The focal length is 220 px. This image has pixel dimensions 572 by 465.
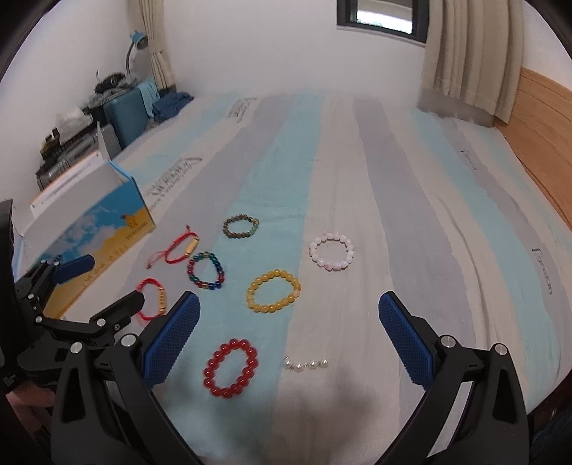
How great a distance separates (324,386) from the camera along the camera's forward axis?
0.667ft

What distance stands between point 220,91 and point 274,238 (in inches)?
44.30

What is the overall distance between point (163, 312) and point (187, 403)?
0.431ft

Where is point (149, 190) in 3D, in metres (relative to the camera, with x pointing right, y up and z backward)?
(-0.370, 0.112, -0.479)

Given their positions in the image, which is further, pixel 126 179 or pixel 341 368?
pixel 126 179

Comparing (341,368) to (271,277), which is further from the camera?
(271,277)

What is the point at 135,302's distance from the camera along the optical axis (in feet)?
0.429

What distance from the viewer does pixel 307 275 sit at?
30.8cm

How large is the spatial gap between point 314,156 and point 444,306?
48.4 centimetres

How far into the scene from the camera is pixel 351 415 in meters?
0.175

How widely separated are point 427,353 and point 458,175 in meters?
0.725

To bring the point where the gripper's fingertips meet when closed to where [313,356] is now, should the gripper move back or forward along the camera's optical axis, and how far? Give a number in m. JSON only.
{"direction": "forward", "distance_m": 0.100}

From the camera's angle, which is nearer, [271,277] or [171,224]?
[271,277]

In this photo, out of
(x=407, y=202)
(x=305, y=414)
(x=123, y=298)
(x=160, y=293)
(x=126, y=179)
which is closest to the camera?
(x=123, y=298)

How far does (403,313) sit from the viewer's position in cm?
8.6

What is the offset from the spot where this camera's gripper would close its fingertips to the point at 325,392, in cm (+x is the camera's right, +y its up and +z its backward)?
(3.7, -14.3, -6.8)

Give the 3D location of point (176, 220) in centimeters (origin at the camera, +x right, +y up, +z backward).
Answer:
(-22.9, 2.5, -39.2)

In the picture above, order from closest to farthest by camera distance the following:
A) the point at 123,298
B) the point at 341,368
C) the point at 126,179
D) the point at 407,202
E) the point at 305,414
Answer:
the point at 123,298
the point at 305,414
the point at 341,368
the point at 126,179
the point at 407,202

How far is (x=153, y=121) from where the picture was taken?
0.918m

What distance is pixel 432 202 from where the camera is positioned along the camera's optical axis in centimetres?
43.4

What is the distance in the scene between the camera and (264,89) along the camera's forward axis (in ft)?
3.308

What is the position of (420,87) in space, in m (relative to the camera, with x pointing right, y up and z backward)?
(0.698, 0.787, -0.843)

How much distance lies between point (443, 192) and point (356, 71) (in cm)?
83.0

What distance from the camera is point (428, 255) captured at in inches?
12.77

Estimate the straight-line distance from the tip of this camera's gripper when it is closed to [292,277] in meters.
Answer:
0.174

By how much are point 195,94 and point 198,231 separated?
114.7cm

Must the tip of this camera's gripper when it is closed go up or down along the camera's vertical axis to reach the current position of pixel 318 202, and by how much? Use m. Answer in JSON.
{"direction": "up", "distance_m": 0.096}
